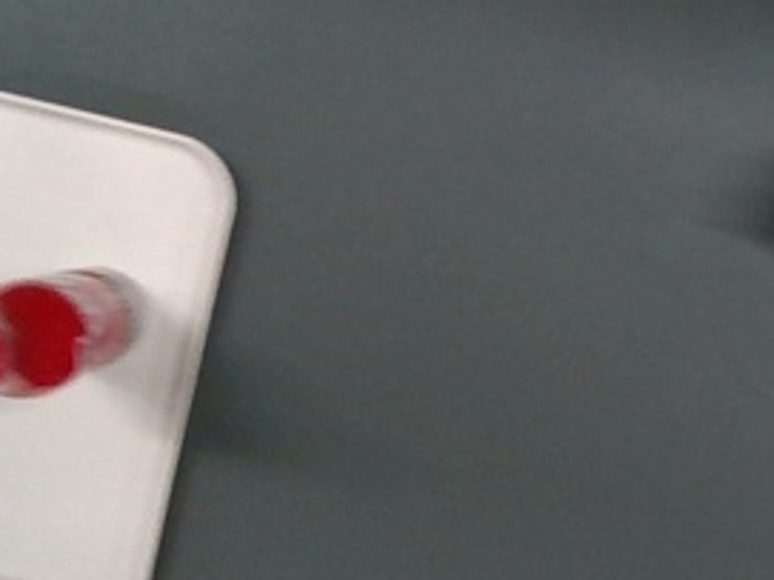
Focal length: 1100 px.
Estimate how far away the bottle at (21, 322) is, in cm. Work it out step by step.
True size ≈ 4.7 cm
Edges: (9, 284), (44, 390)
Size in pixels = √((44 − 9)² + (390 − 284)²) = 112 px
Distance from the camera = focal length × true size / size in pixels = 1100 × 4.7 / 112 = 46.2 cm
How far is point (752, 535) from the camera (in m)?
0.642
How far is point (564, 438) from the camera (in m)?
0.624
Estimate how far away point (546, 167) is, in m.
0.615
